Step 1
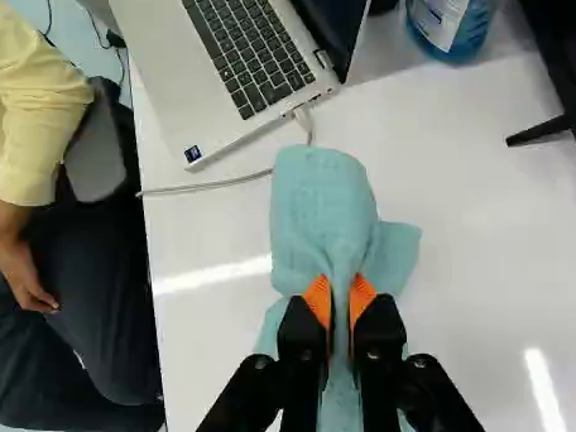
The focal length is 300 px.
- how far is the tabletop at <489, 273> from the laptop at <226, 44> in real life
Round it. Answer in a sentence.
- The laptop at <226, 44> and the tabletop at <489, 273> sit about 42cm from each other.
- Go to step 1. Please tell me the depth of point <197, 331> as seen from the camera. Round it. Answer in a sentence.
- The distance from the camera to point <197, 331> is 35cm.
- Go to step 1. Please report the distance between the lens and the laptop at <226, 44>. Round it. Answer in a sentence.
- The laptop at <226, 44> is at a depth of 42cm.
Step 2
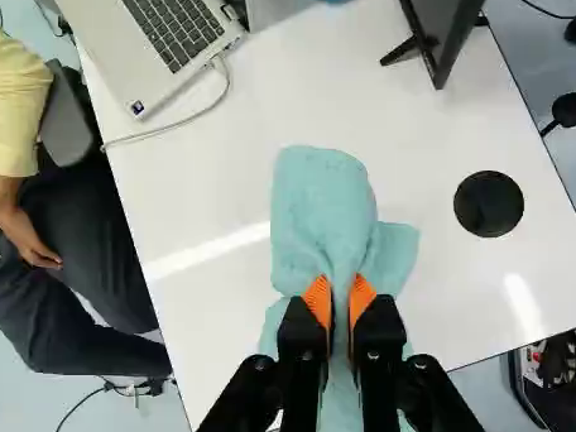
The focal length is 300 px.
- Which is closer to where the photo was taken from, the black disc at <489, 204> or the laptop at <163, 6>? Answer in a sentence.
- Between the black disc at <489, 204> and the laptop at <163, 6>, the lens is nearest to the black disc.
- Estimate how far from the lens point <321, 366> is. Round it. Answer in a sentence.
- Relative to the camera, point <321, 366> sits at a depth of 12cm.
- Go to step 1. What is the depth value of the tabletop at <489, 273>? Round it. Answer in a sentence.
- Seen from the camera, the tabletop at <489, 273> lies at a depth of 29cm.
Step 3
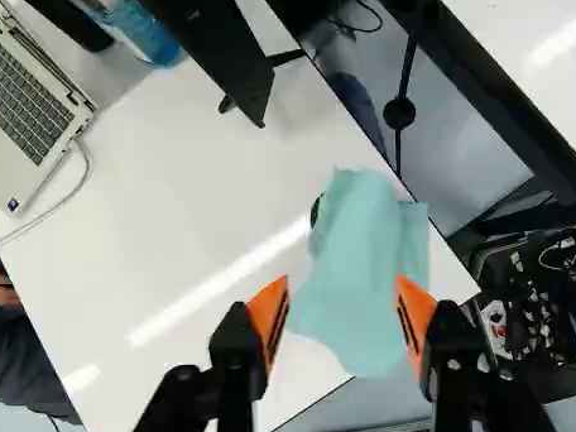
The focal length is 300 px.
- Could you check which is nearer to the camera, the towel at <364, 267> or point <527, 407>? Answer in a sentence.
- Between point <527, 407> and the towel at <364, 267>, the nearer to the camera turns out to be point <527, 407>.
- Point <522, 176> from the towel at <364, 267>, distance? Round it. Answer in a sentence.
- A string stretched from point <522, 176> to the towel at <364, 267> would measure 104cm.
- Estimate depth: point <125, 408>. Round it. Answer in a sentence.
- The picture puts point <125, 408> at a depth of 47cm.
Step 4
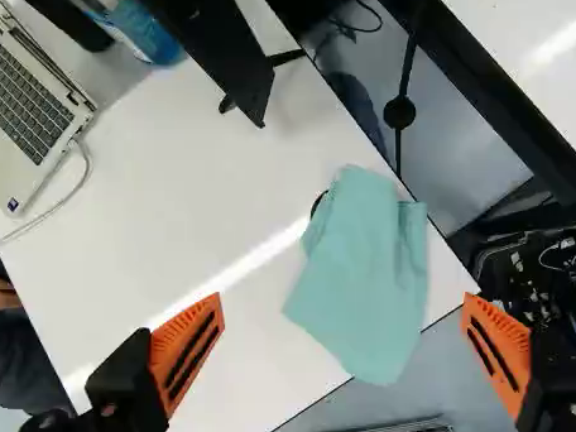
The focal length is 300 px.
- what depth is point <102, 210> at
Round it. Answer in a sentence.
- The picture puts point <102, 210> at a depth of 52cm.
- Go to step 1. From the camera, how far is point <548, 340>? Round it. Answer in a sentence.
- Point <548, 340> lies at roughly 26cm from the camera.
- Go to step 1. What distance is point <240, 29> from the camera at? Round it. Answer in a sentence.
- The depth of point <240, 29> is 42cm.
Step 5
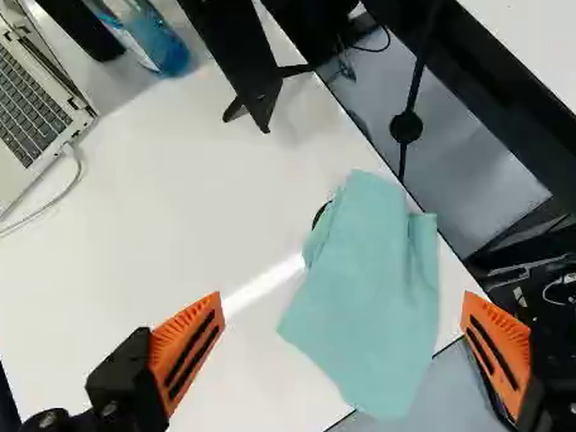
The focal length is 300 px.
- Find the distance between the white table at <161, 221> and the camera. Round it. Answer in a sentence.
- Along the camera's viewing axis, the white table at <161, 221> is 46cm out.
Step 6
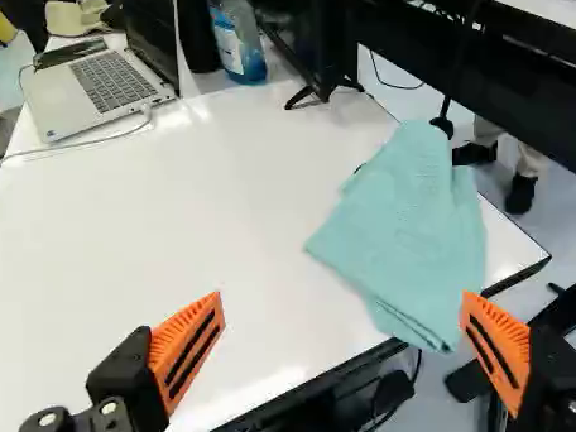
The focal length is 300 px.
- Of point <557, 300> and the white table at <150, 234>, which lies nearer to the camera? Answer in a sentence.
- Between point <557, 300> and the white table at <150, 234>, the one more in the foreground is the white table at <150, 234>.
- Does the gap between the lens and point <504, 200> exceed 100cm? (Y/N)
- Y
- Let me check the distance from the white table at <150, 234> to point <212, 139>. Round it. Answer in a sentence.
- The direct distance between the white table at <150, 234> and point <212, 139> works out to 19cm.
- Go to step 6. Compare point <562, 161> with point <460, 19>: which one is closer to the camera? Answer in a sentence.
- Point <562, 161> and point <460, 19> differ in depth, and the closer of them is point <562, 161>.
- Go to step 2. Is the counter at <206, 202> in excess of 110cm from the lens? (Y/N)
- N
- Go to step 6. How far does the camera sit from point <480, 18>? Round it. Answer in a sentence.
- The depth of point <480, 18> is 38cm.
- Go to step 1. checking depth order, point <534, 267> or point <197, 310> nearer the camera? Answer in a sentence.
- Looking at point <534, 267> and point <197, 310>, the camera sits closer to point <534, 267>.
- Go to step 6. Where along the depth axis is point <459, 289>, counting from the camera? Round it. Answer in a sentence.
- Measured from the camera, point <459, 289> is 27cm away.
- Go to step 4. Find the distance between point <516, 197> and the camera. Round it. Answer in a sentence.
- Point <516, 197> lies at roughly 100cm from the camera.
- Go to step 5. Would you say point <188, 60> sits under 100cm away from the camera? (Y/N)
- Y
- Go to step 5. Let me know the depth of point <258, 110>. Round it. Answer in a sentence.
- The z-distance from the camera to point <258, 110> is 38cm.
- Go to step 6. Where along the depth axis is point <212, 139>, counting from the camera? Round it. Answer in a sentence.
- The range from the camera to point <212, 139> is 51cm.
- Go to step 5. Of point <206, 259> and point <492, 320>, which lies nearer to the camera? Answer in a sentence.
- Checking point <206, 259> against point <492, 320>, the one with less depth is point <492, 320>.
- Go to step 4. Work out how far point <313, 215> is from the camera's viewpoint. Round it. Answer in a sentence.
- The distance between the camera and point <313, 215> comes out to 42cm.
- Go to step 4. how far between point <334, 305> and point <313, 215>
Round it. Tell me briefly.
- Straight-line distance, point <334, 305> to point <313, 215>: 13cm.
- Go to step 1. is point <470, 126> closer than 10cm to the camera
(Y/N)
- N
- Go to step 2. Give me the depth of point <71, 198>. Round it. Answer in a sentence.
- Point <71, 198> sits 74cm from the camera.
